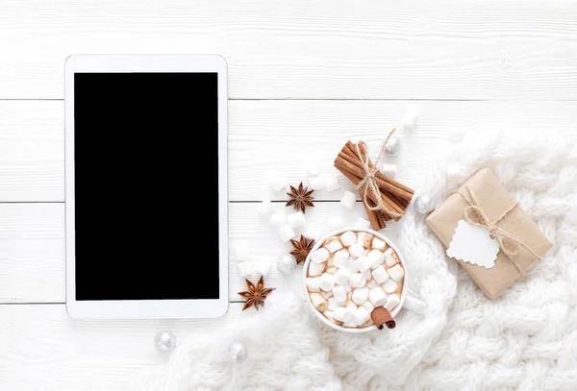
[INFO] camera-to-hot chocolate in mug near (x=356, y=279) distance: 57.3 cm.
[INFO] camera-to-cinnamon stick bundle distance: 59.3 cm.
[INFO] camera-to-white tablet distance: 59.3 cm.
